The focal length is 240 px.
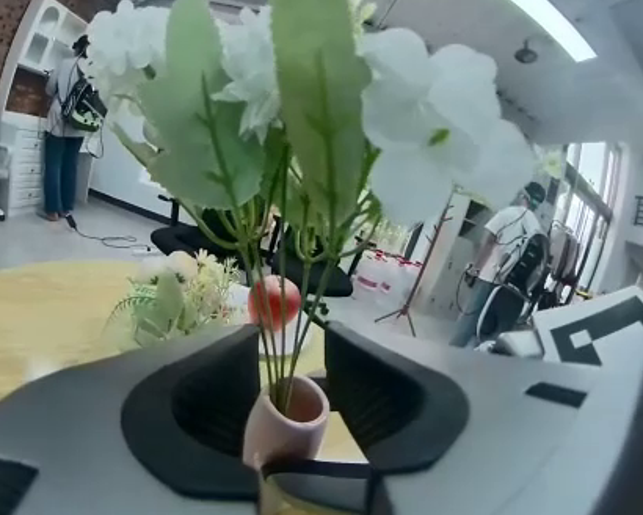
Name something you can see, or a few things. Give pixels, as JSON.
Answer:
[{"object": "pink vase", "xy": [284, 429]}]

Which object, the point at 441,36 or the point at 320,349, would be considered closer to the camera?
the point at 320,349

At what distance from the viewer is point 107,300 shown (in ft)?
0.826

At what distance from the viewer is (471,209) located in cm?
238.9

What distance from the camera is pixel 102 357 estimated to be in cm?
18.5

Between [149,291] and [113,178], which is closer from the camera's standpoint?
[149,291]

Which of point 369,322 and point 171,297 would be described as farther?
point 369,322

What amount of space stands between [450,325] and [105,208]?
13.525 feet

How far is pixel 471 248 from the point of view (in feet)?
8.290

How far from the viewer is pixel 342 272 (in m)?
1.626

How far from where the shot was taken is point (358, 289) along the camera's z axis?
240.0cm

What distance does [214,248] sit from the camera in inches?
49.20

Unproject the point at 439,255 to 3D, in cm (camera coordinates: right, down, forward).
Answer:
(133.4, 0.4, 258.1)

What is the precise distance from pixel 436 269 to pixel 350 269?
1463mm

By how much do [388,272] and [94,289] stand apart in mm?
2371

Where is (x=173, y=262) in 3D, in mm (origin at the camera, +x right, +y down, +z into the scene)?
(-161, 11, 231)

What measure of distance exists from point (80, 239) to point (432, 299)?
345.1 cm

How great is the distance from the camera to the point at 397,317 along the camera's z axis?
233.6 cm
